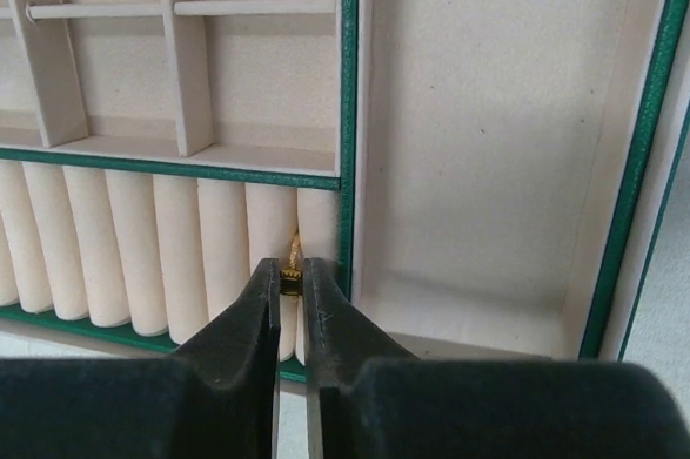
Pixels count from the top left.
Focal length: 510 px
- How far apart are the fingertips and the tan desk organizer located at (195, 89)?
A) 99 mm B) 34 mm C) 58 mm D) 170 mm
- C) 58 mm
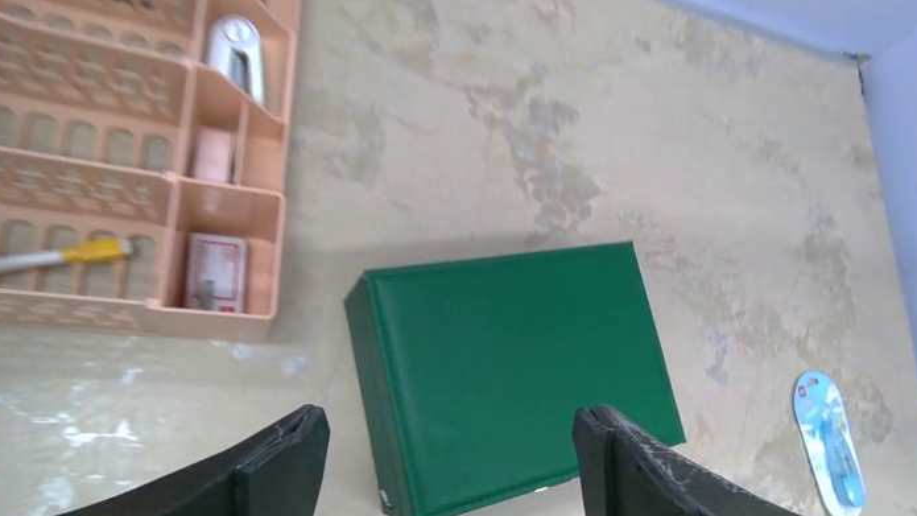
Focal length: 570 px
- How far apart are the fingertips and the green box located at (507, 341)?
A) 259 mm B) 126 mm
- A) 259 mm
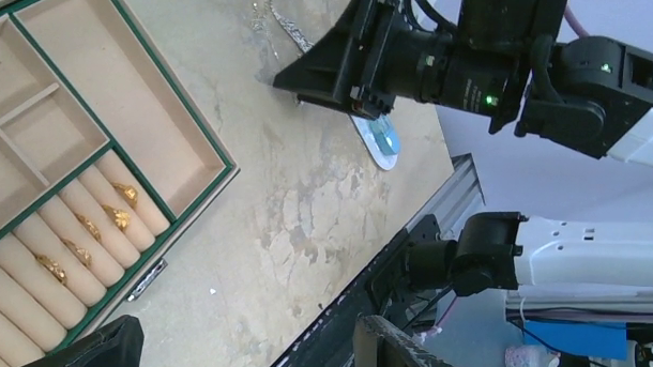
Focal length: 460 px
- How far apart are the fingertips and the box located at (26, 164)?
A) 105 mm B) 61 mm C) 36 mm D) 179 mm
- D) 179 mm
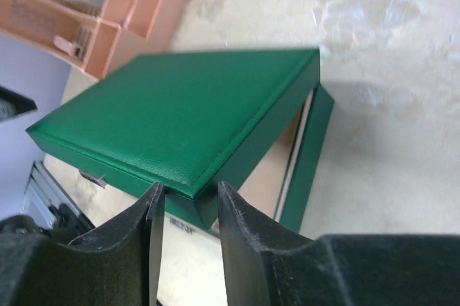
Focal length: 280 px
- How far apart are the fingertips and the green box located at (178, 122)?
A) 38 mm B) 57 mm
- B) 57 mm
